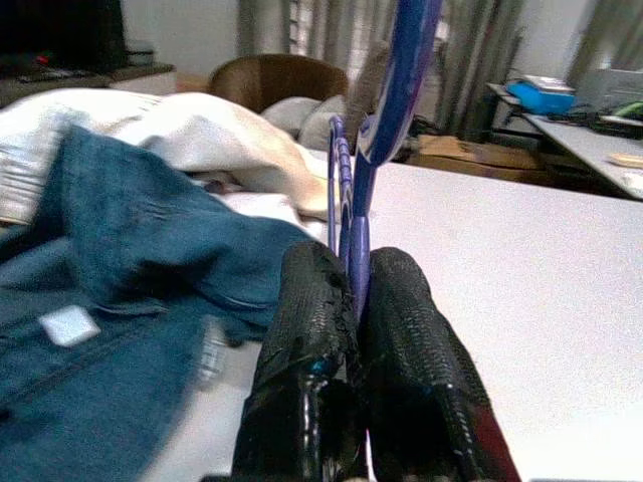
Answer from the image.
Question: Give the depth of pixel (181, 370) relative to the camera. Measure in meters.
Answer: 0.255 m

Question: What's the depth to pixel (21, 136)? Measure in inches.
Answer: 12.6 in

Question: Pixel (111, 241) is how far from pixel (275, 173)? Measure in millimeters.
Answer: 223 mm

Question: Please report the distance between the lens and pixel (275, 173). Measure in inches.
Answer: 17.3 in

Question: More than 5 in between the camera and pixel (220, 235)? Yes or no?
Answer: Yes

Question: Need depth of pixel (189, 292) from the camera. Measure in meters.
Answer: 0.293 m

